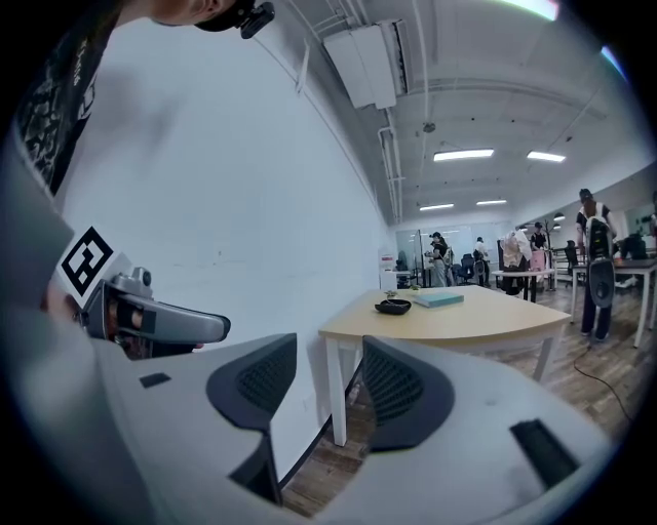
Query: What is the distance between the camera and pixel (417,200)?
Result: Approximately 4.865 meters.
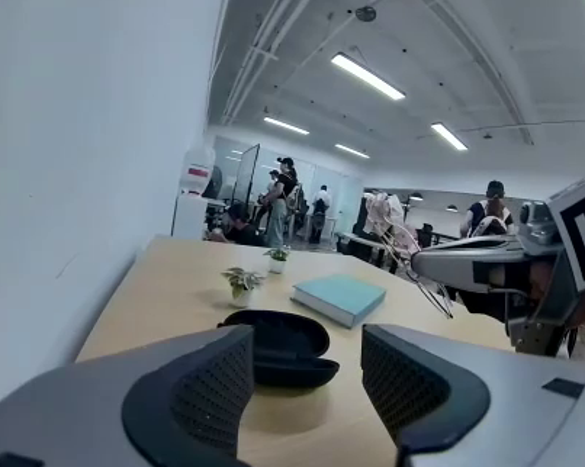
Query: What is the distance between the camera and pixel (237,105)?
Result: Approximately 4.157 meters.
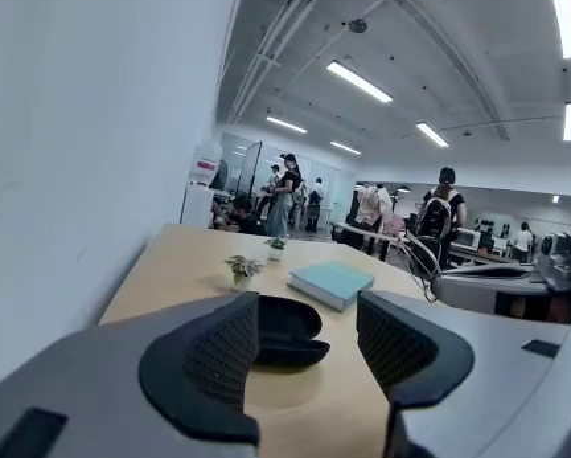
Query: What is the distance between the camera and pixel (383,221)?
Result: Approximately 2.396 meters.
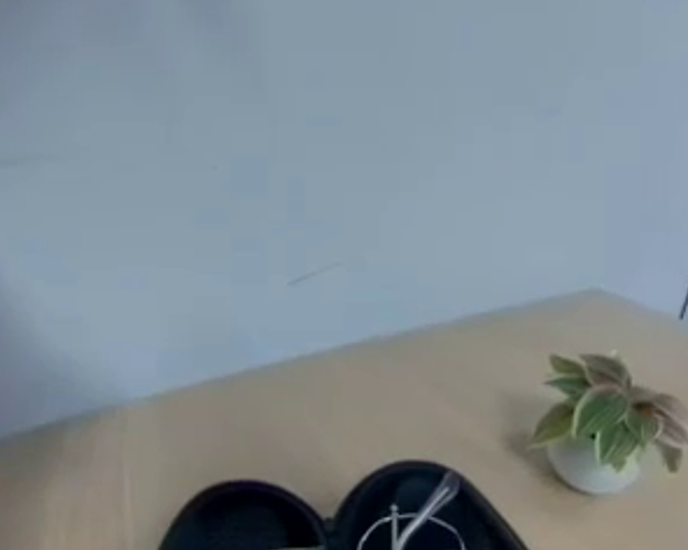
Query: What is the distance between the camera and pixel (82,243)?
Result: Approximately 0.305 meters.
